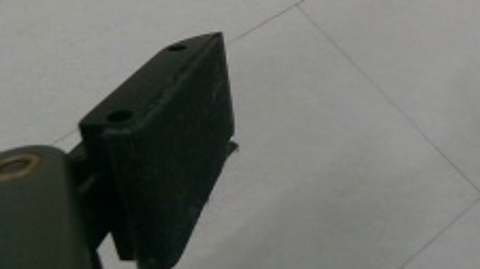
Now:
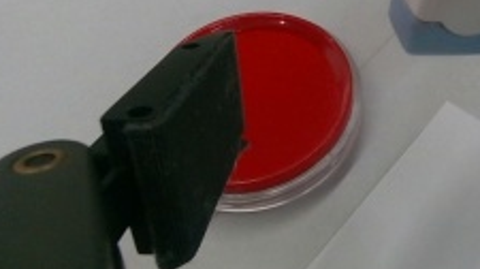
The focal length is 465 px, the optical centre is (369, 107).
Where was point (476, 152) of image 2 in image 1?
out of view
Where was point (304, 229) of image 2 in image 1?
out of view
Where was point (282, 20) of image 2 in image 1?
out of view
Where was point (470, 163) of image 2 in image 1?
out of view
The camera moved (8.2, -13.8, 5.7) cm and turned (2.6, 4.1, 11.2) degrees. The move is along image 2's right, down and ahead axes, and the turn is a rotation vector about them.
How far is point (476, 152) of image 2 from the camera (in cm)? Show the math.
Same point in image 1: out of view, so can't triangulate
Estimated depth ≈ 16.7 cm
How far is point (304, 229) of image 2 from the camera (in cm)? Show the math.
Same point in image 1: out of view, so can't triangulate
Estimated depth ≈ 15.3 cm
